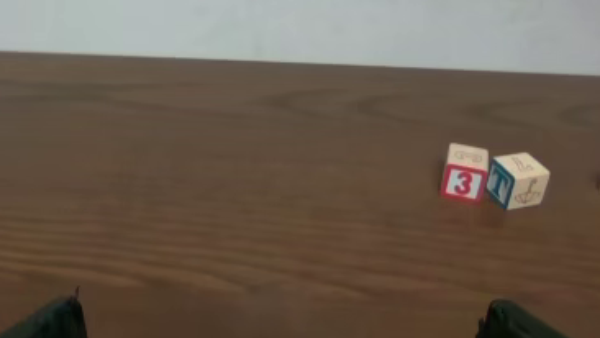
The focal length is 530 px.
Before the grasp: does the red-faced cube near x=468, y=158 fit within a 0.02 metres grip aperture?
No
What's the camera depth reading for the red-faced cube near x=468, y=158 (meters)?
0.399 metres
